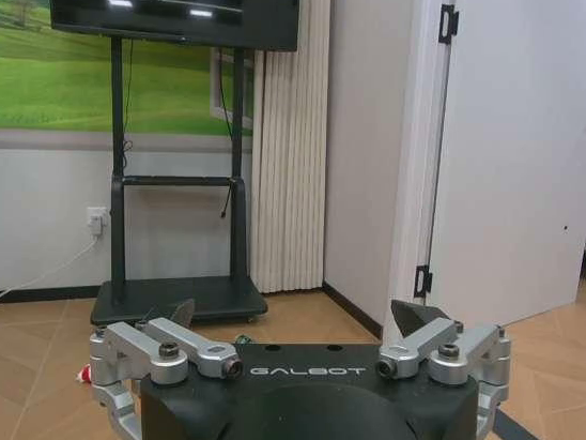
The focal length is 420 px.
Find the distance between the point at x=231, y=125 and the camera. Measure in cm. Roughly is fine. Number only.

196

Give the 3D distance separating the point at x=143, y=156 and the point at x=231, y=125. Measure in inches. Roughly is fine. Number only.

17

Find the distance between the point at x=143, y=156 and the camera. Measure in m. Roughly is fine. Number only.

1.85

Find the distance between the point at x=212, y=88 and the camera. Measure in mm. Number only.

1891

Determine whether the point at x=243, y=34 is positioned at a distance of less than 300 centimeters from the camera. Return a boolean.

true

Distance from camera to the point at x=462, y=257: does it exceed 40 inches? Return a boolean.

true

